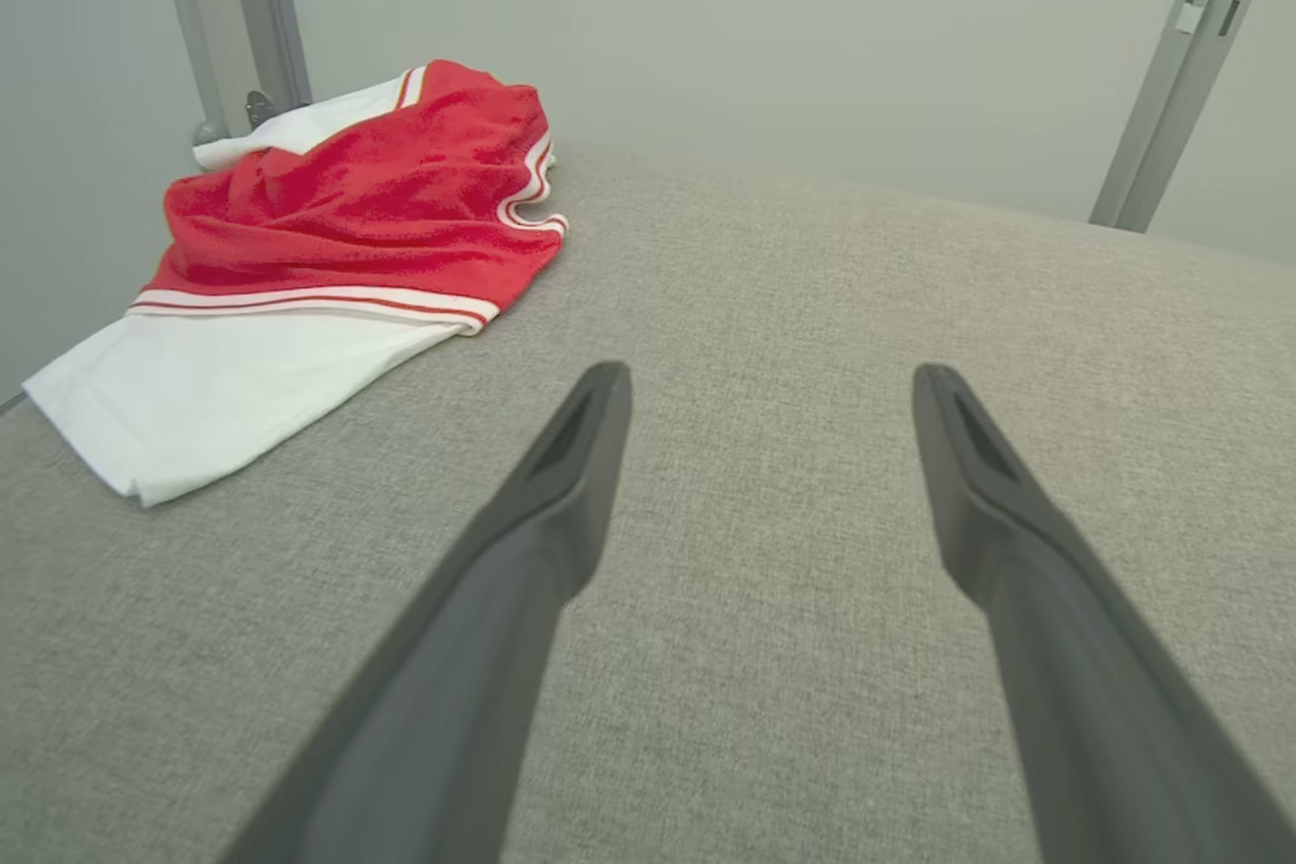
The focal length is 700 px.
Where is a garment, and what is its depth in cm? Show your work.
Location: (354, 250)
Opposite edges: (42, 410), (546, 119)
Span in pixels = √((546 − 42)² + (410 − 119)²) = 582 px
Physical span ≈ 26.9 cm
Depth = focal length × physical span ÷ span in pixels = 700 × 26.9 ÷ 582 = 32.4 cm
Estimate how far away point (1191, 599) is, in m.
0.222
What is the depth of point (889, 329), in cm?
32.3
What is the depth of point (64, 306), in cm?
63.6
